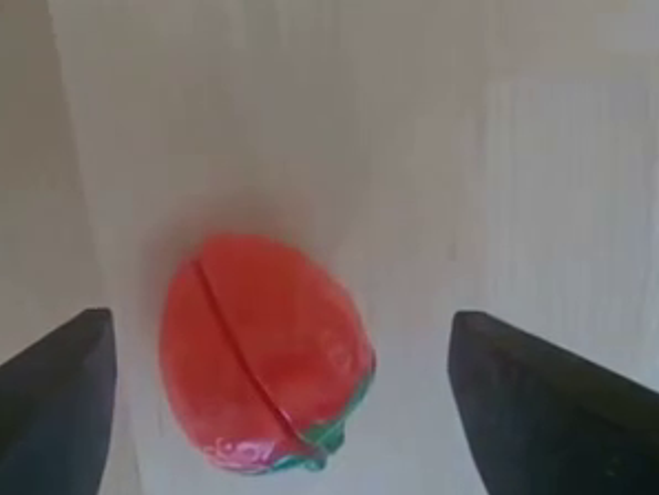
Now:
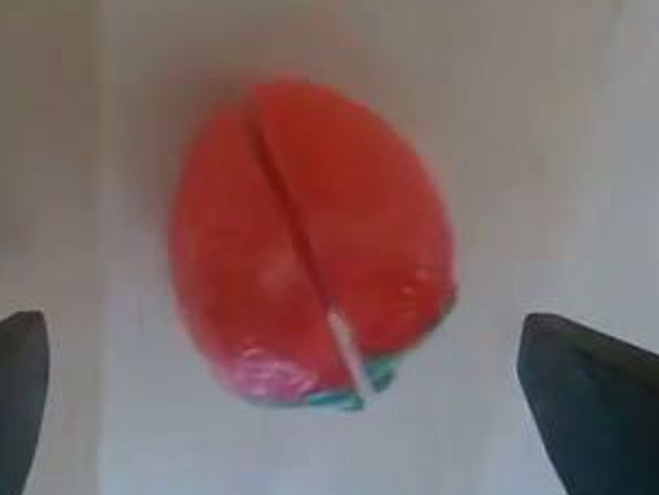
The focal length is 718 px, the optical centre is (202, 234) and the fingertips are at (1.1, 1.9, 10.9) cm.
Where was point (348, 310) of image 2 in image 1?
[285, 396]
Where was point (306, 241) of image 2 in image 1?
[246, 352]
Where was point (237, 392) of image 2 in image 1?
[225, 469]
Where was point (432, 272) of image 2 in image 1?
[348, 357]
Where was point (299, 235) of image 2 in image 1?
[235, 347]
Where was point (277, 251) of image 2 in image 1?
[226, 362]
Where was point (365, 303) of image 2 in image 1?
[298, 389]
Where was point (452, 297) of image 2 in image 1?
[370, 370]
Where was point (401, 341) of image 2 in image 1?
[336, 411]
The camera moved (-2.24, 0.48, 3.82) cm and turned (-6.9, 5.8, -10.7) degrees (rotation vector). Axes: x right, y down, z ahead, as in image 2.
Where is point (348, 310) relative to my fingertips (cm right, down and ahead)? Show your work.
In image 1: (285, 396)
Lens distortion: small
Without the rotation = (285, 396) rotated by (6.9, -5.8, 10.7) degrees = (189, 313)
Disparity in x = 189 - 348 = -159 px
Pixels from centre = 189 - 202 = -13 px
Depth = (focal length · move right - pixels from centre · move ahead) / disparity = (718 · (-2.24) - (-13) · 3.82) / (-159) = (-1608.32 - (-49.66)) / (-159) = -1558.66 / (-159) = 9.8 cm
Right of the camera = (x - centre x) · depth / focal length = (348 - 202) · 9.8 / 718 = 2.0 cm
Down from the camera = (y - centre y) · depth / focal length = (310 - 234) · 9.8 / 718 = 1.0 cm
Offset = (right, down, depth) - fingertips = (2.0, 1.0, 9.8) - (1.1, 1.9, 10.9) = (0.9, -0.9, -1.1) cm
Would the fingertips close on that exact spot? maybe
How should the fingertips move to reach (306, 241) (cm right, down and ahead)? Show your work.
In image 1: (246, 352)
Lens distortion: small
Without the rotation = (246, 352) rotated by (6.9, -5.8, 10.7) degrees = (159, 264)
Disparity in x = 159 - 306 = -147 px
Pixels from centre = 159 - 202 = -43 px
Depth = (focal length · move right - pixels from centre · move ahead) / disparity = (718 · (-2.24) - (-43) · 3.82) / (-147) = (-1608.32 - (-164.26)) / (-147) = -1444.06 / (-147) = 9.8 cm
Right of the camera = (x - centre x) · depth / focal length = (306 - 202) · 9.8 / 718 = 1.4 cm
Down from the camera = (y - centre y) · depth / focal length = (241 - 234) · 9.8 / 718 = 0.1 cm
Offset = (right, down, depth) - fingertips = (1.4, 0.1, 9.8) - (1.1, 1.9, 10.9) = (0.3, -1.8, -1.1) cm
Would the fingertips close on that exact spot? no
